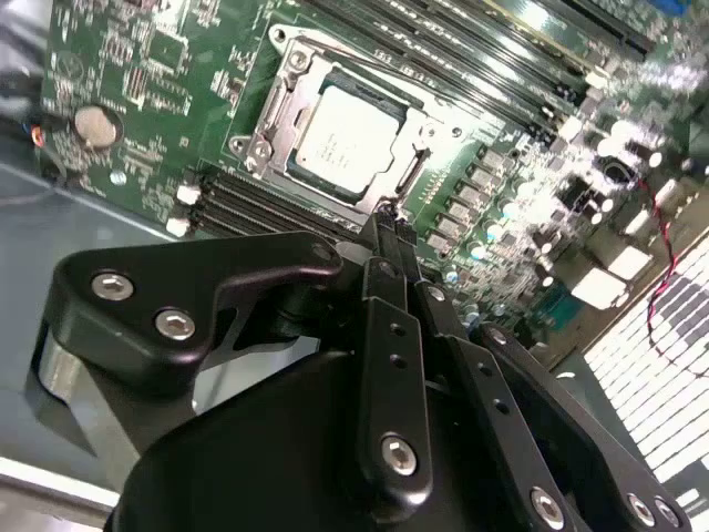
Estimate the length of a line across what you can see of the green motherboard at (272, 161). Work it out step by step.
True span: about 30.1 cm
Opposite edges: (62, 161), (658, 161)
Span in the image = 658 - 62 = 596 px
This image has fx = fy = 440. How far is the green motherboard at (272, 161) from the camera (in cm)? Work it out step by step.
Distance = focal length * true span / span in the image = 440 * 30.1 / 596 = 22.2 cm
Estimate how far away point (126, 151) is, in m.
0.227
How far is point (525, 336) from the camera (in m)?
0.262
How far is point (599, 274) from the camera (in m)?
0.219
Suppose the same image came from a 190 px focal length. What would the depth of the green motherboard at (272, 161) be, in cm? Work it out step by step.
Distance = focal length * true span / span in the image = 190 * 30.1 / 596 = 9.6 cm
